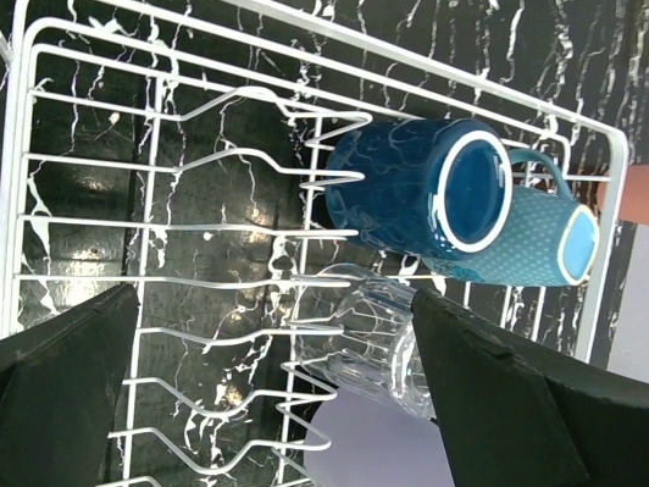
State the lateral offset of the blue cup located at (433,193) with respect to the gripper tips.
Right 0.083 metres
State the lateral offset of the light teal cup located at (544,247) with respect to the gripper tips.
Right 0.171 metres
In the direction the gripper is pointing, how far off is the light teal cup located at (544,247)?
0.111 metres
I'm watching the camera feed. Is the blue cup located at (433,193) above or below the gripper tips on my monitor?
Above
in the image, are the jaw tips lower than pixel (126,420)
No
